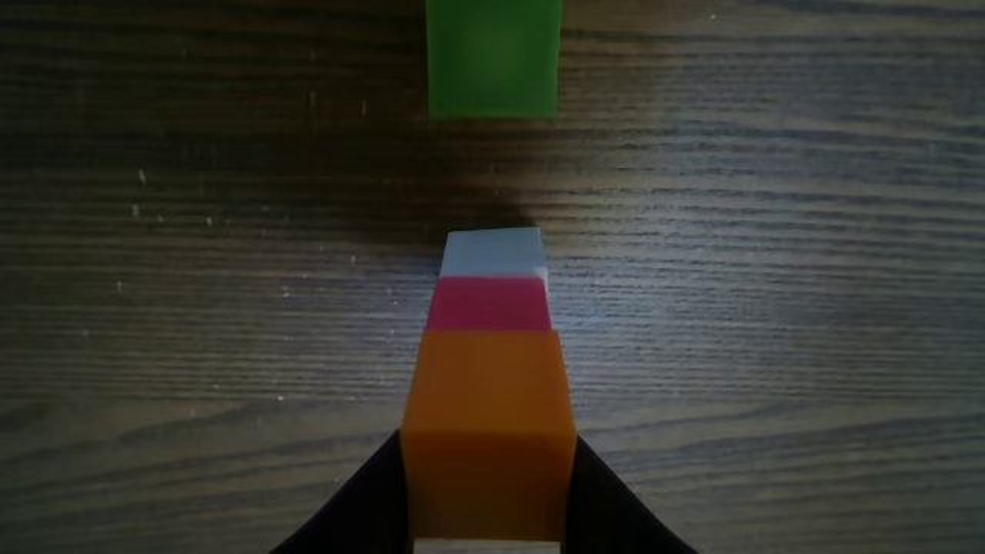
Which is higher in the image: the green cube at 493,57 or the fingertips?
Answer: the green cube at 493,57
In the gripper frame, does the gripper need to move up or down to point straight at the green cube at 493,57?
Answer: up
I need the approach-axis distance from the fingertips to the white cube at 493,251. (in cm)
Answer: 4.6 cm
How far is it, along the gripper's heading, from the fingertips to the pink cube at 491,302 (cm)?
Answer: 2.2 cm
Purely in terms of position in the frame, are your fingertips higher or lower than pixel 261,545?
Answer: higher
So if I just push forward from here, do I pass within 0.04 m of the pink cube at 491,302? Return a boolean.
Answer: true
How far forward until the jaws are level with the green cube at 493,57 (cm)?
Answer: 3.6 cm
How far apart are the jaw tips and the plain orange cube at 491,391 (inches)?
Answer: 0.9 in
